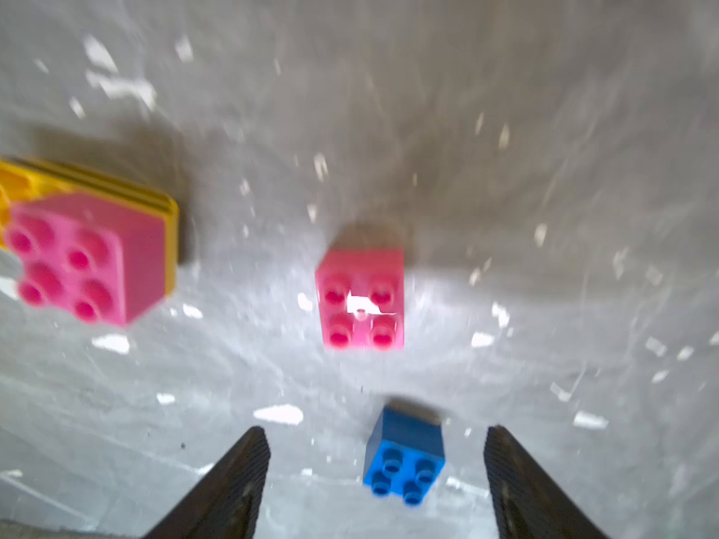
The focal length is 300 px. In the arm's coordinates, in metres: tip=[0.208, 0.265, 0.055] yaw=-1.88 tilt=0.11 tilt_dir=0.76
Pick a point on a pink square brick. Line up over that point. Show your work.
Pink square brick: pixel (87, 245)
Going straight down, the gripper lands at: (383, 341)
Gap right in the image ~ -0.082 m
Gap up in the image ~ 0.056 m
Image right, in the arm's axes = (cos(yaw), sin(yaw)) = (cos(-1.88), sin(-1.88)) = (-0.304, -0.953)
Image up, in the arm's axes = (-sin(yaw), cos(yaw)) = (0.953, -0.304)
Move = gap right * image right + gap up * image up = -0.082 * (-0.304, -0.953) + 0.056 * (0.953, -0.304) = (0.078, 0.061) m
New position = tip + move = (0.208, 0.265) + (0.078, 0.061) = (0.286, 0.326) m
Length of the move = sqrt(0.078**2 + 0.061**2) = 0.099 m
Lined up before the move (within 0.02 m)? 0.099 >= 0.02, so no
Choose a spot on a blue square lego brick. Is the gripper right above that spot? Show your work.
Blue square lego brick: pixel (404, 457)
Going straight down, the gripper lands at: (383, 341)
Gap right in the image ~ 0.012 m
Gap up in the image ~ -0.044 m
Image right, in the arm's axes = (cos(yaw), sin(yaw)) = (cos(-1.88), sin(-1.88)) = (-0.304, -0.953)
Image up, in the arm's axes = (-sin(yaw), cos(yaw)) = (0.953, -0.304)
Move = gap right * image right + gap up * image up = 0.012 * (-0.304, -0.953) + (-0.044) * (0.953, -0.304) = (-0.046, 0.002) m
New position = tip + move = (0.208, 0.265) + (-0.046, 0.002) = (0.162, 0.267) m
Length of the move = sqrt((-0.046)**2 + 0.002**2) = 0.046 m
Lined up (within 0.02 m)? 0.046 >= 0.02, so no
